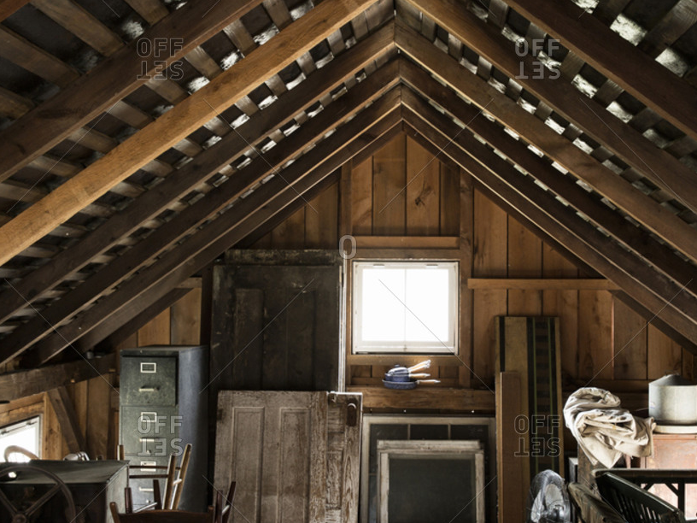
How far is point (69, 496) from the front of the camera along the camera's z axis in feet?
13.1

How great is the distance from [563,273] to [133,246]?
12.9 ft

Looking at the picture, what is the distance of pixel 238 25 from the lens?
3634mm

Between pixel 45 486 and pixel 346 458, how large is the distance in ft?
10.4

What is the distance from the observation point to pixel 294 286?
7.45m

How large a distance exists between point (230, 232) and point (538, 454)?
3234 mm

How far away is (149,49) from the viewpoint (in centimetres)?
311

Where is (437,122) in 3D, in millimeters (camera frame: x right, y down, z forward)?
(700, -1070, 6568)

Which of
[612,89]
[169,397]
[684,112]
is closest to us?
[684,112]

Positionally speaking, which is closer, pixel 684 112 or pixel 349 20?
pixel 684 112

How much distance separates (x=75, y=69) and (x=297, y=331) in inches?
176

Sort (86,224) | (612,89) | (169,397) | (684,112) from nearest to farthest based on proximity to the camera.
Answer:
(684,112) → (612,89) → (86,224) → (169,397)

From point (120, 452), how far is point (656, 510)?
4.04 metres

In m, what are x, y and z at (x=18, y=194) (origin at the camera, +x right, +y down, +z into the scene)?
(-1.47, -0.29, 3.81)

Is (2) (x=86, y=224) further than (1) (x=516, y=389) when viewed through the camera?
No

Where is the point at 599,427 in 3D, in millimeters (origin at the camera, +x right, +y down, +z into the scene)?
(1886, 1249, 6095)

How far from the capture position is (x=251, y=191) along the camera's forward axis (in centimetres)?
655

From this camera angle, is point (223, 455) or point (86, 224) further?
point (223, 455)

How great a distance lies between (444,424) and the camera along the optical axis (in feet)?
24.3

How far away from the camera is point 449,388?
755cm

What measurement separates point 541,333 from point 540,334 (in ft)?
0.06

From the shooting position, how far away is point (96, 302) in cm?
645

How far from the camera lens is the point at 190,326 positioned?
7.81 metres
